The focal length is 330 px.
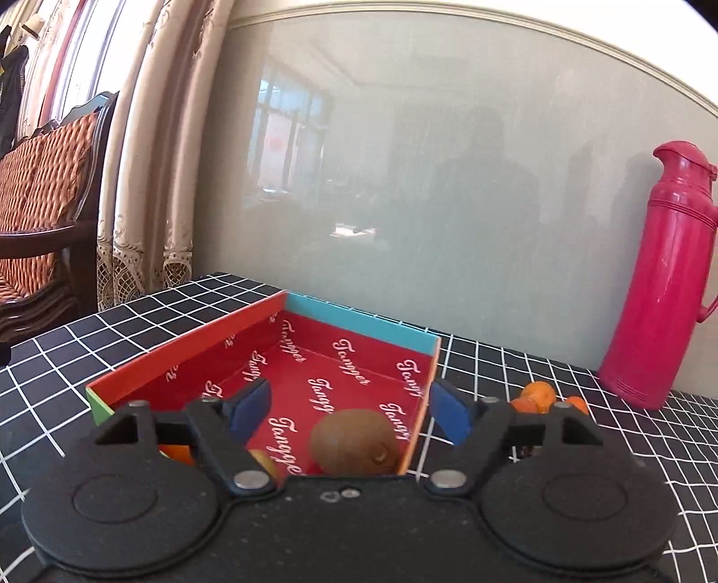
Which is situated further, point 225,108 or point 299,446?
point 225,108

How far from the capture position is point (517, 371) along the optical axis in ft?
1.273

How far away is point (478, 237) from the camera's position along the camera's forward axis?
46.8 centimetres

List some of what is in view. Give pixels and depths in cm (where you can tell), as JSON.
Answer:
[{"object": "yellowish fruit", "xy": [265, 462]}, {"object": "tall pink thermos", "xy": [664, 287]}, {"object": "brown kiwi", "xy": [355, 442]}, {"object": "orange fruit", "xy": [177, 453]}, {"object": "grey wall panel", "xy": [449, 202], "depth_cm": 47.1}, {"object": "black checked tablecloth", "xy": [135, 310], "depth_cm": 35.4}]

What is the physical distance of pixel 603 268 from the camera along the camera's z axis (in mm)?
407

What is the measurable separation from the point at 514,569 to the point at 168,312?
42.6 centimetres

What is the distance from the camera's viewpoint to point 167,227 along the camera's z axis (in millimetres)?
554

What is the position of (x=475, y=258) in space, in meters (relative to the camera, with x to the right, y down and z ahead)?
(0.185, -0.070, 0.476)

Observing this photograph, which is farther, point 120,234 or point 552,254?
point 120,234

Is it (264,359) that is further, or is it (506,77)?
(506,77)

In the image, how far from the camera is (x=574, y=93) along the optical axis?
1.158 ft

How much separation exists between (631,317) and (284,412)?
457 mm

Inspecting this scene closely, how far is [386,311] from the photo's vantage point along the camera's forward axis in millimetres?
542

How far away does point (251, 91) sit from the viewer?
0.526 meters

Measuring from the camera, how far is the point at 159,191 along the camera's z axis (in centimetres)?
52.9

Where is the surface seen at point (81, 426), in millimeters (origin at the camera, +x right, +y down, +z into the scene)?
(-192, 86, 168)

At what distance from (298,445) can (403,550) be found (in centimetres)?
19.0

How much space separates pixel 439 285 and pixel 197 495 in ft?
1.602
